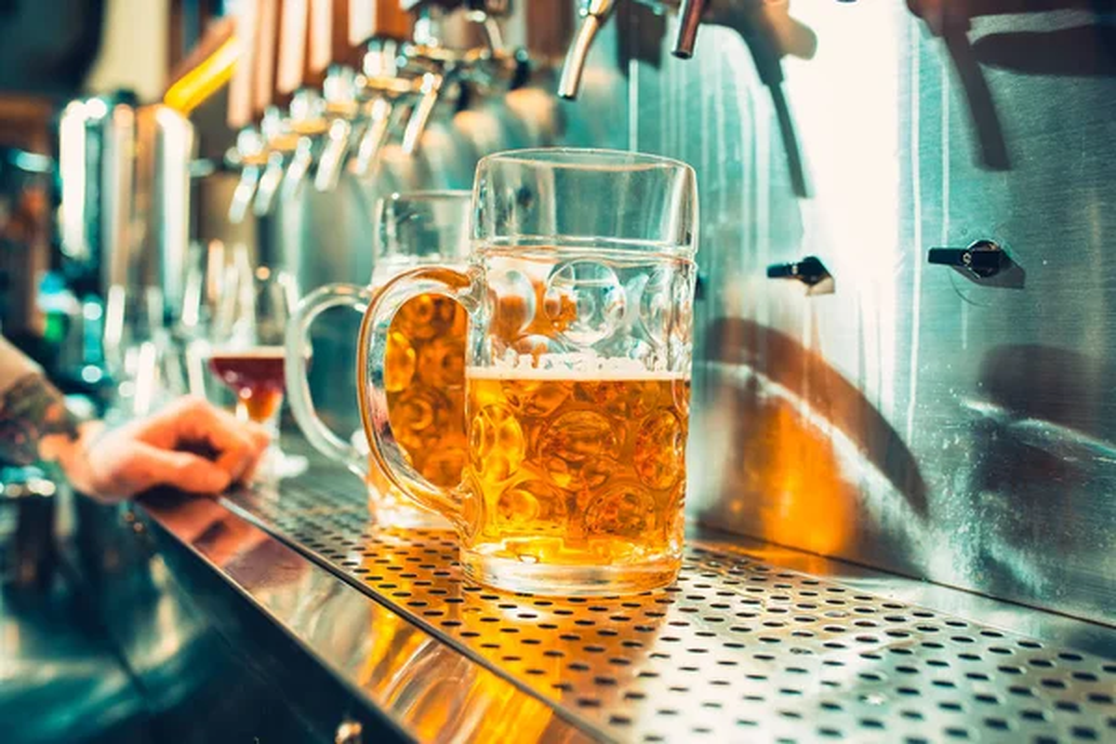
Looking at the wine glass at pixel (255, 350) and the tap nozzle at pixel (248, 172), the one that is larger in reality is the wine glass.
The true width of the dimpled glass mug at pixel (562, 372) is 15 centimeters.
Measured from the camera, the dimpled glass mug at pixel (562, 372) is 79 centimeters away.
